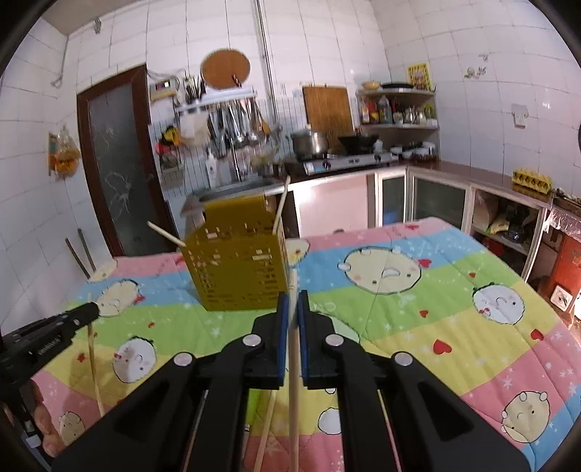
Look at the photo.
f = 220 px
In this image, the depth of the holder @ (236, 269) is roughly 0.32 meters.
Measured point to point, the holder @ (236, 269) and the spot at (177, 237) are 1.53 meters apart.
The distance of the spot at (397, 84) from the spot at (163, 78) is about 1.88 meters.
